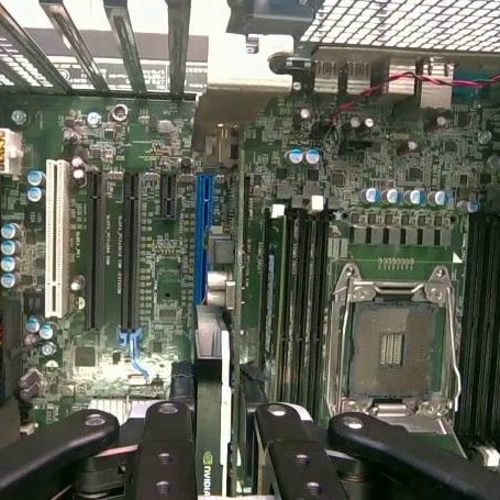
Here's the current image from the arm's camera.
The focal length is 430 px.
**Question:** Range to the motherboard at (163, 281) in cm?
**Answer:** About 25.1 cm

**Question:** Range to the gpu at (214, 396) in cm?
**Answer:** About 12.9 cm

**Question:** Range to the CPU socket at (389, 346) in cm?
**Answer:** About 25.8 cm

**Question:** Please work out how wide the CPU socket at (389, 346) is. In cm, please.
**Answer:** About 7.9 cm

